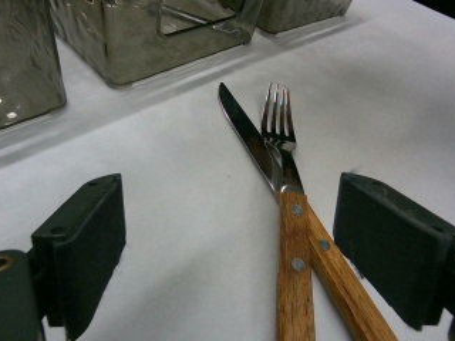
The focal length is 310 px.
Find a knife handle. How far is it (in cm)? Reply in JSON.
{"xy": [295, 323], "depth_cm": 12.4}
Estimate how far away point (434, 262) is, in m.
0.065
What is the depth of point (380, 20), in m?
0.388
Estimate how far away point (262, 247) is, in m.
0.158
